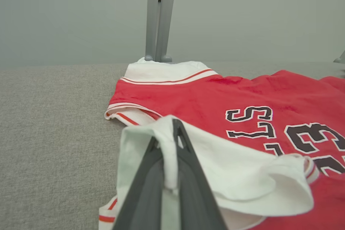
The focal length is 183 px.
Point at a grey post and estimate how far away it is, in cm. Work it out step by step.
Position in the image: (157, 23)
Endpoints: (146, 22), (170, 23)
Span in pixels = √((170 - 146)² + (23 - 22)²) = 24 px
Actual span ≈ 7.8 cm
Depth = focal length · actual span / span in pixels = 183 · 7.8 / 24 = 59.5 cm
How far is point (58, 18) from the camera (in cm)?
49.7
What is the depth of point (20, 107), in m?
0.217
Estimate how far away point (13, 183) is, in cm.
15.1
